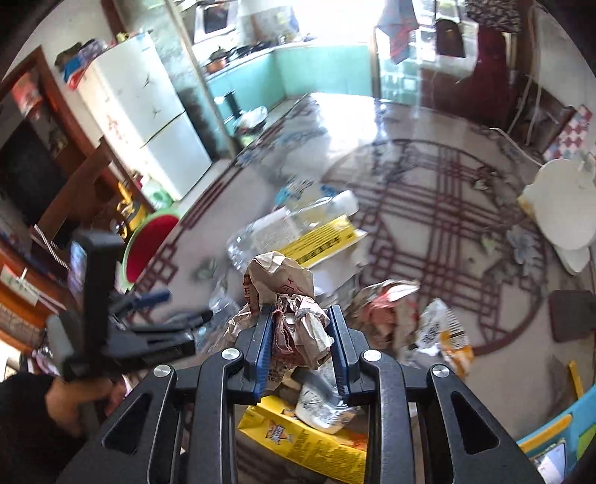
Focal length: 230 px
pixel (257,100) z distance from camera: 212.9 cm
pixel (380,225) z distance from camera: 31.6 cm
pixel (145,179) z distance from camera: 155.8 cm
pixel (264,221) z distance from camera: 27.9 cm
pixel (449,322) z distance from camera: 20.8 cm
